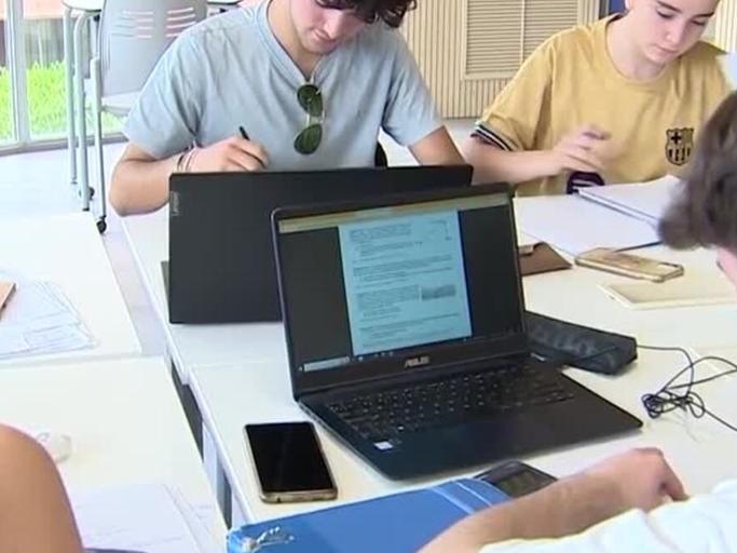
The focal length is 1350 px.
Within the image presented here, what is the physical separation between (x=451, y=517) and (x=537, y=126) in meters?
1.75

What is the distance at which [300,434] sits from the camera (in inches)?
66.6

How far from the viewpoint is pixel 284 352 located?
201cm

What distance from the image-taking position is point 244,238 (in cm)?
207

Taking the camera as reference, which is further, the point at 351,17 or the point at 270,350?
the point at 351,17

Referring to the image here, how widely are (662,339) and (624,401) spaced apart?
11.1 inches

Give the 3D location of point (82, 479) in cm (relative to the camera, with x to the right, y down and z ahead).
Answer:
(-35, 25, 164)

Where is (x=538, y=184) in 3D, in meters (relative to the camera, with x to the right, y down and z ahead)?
(0.38, -0.21, 3.04)

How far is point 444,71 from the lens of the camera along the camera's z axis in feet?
22.9

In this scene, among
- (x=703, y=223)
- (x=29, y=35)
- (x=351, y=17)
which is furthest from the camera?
(x=29, y=35)

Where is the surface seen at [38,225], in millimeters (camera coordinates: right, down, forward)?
(-648, -101, 2636)

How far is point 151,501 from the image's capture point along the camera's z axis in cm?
157

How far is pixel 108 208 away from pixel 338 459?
4005 millimetres

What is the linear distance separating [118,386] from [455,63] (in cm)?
528

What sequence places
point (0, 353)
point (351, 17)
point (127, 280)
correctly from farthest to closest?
point (127, 280)
point (351, 17)
point (0, 353)

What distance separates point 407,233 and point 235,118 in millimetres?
864

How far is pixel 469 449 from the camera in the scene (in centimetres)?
165

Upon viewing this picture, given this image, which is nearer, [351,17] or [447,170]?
[447,170]

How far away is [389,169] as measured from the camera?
2096 millimetres

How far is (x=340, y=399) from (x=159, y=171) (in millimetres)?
874

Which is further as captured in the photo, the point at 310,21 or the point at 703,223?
the point at 310,21

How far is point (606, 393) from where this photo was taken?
188 centimetres

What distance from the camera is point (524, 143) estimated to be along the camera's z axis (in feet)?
10.0
